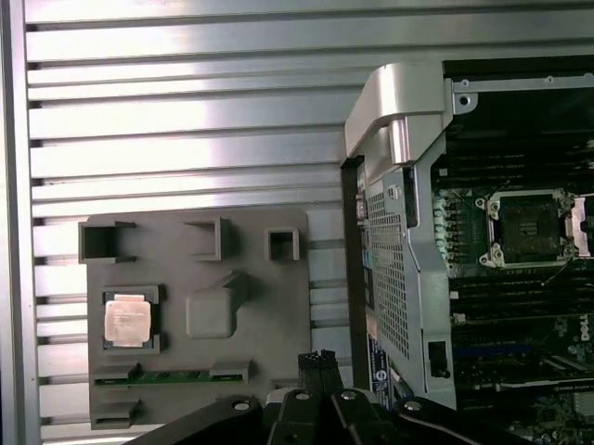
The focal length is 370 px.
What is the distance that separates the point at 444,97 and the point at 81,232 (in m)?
0.309

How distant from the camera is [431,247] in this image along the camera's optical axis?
0.215 m

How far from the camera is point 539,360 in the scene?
1.044ft

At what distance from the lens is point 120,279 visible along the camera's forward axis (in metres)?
0.363

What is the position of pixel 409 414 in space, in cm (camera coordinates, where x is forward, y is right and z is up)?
(10.3, 3.2, -5.3)

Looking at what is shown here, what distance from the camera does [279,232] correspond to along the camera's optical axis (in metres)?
0.331

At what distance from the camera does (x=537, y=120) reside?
30.3 centimetres

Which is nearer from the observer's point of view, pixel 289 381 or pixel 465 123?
pixel 465 123

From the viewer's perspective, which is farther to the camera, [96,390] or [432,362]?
[96,390]

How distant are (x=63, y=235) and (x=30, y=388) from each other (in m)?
0.157

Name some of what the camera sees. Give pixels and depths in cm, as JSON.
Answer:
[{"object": "cpu", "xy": [127, 320], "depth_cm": 34.6}, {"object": "motherboard socket", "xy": [532, 224], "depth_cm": 35.6}]

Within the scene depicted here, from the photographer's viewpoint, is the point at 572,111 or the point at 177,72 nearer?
the point at 572,111

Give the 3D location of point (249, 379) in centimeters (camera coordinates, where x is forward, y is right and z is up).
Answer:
(35.6, -4.5, -14.9)

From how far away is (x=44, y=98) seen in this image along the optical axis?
1.224 feet

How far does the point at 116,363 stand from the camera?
35.9 cm

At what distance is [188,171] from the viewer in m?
0.374

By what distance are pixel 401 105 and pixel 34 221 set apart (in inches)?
14.53

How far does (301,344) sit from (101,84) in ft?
1.092
